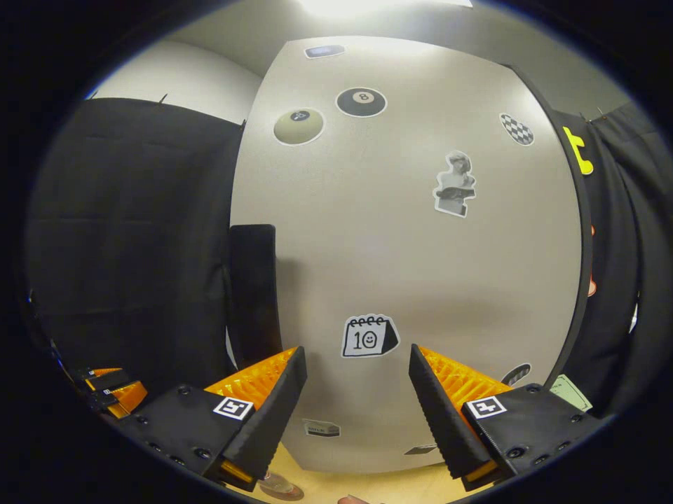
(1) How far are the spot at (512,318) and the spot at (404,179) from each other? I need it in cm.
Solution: 19.0cm
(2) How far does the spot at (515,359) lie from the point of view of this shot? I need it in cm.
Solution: 15.9cm
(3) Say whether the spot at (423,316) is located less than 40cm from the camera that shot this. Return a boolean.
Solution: true
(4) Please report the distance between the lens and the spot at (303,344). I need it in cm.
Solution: 17.4cm
